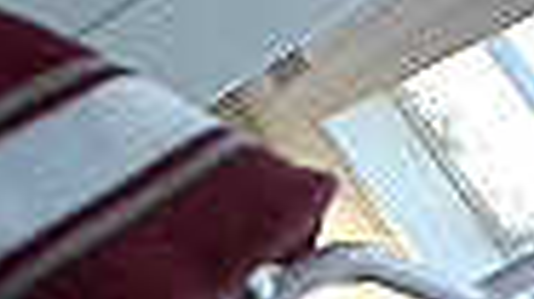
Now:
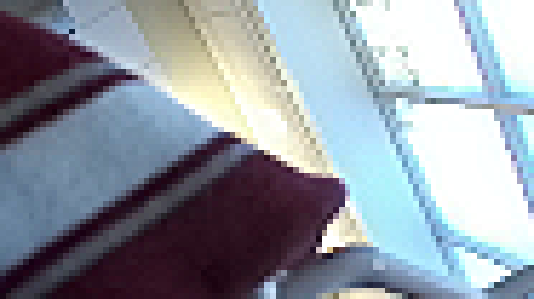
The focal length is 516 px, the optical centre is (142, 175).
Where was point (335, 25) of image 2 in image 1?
[436, 172]
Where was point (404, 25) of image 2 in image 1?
[509, 168]
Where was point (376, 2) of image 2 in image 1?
[474, 150]
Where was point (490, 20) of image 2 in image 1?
out of view
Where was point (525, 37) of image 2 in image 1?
out of view
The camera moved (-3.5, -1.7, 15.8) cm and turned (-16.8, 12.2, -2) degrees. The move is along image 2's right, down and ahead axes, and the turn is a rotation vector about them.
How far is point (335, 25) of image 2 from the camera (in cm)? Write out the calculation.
In image 1: (436, 172)
Lens distortion: small
With the camera's turn undone = (436, 172) rotated by (16.8, -12.2, 2) degrees = (315, 31)
Parallax in x = 315 - 335 = -20 px
Pixels from centre = 315 - 142 = 173 px
Depth = (focal length × move right - pixels from centre × move ahead) / parallax = (516 × (-3.5) - 173 × 15.8) / (-20) = (-1806 - 2733.4) / (-20) = -4539.4 / (-20) = 227.0 cm
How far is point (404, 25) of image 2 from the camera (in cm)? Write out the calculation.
In image 1: (509, 168)
Lens distortion: small
With the camera's turn undone = (509, 168) rotated by (16.8, -12.2, 2) degrees = (377, 32)
Parallax in x = 377 - 404 = -27 px
Pixels from centre = 377 - 142 = 235 px
Depth = (focal length × move right - pixels from centre × move ahead) / parallax = (516 × (-3.5) - 235 × 15.8) / (-27) = (-1806 - 3713) / (-27) = -5519 / (-27) = 204.4 cm
